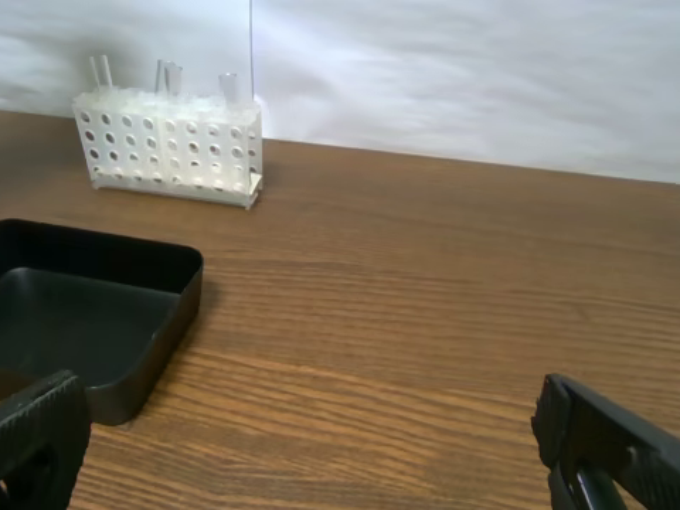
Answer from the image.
(1) Seen in this image, does the rack near [167, 149] lie left or right of the gripper? Return JSON.
Solution: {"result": "left"}
(2) As seen from the wrist camera, should the tray near [166, 333] be pushed left or right so that it lines up with the gripper? Return JSON.
Solution: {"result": "right"}
(3) Thinking about the rack near [167, 149], would the tray near [166, 333] need to go farther away from the camera or closer to the camera to end up in the same spot? Return JSON.
Solution: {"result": "farther"}
(4) To land on the tray near [166, 333], should the rack near [167, 149] move up or down on screen? Return JSON.
Solution: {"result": "down"}
